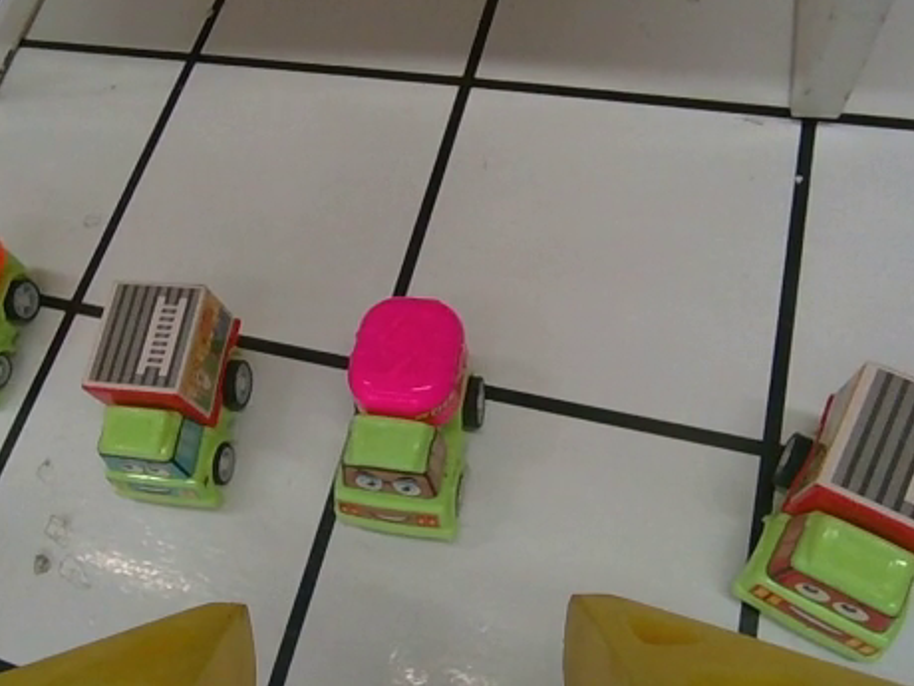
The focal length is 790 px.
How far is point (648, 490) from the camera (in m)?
0.187
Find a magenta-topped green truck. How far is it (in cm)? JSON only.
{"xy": [404, 414], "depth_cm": 17.5}
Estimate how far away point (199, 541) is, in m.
0.203
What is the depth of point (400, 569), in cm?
19.1
